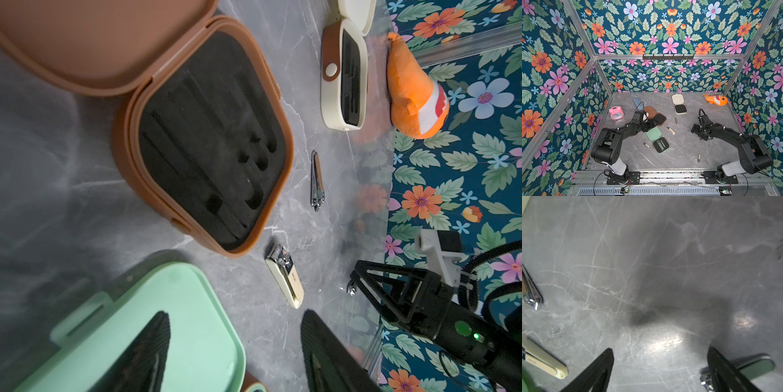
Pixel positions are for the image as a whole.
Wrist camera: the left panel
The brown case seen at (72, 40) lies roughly 11.6 centimeters from the fingertips.
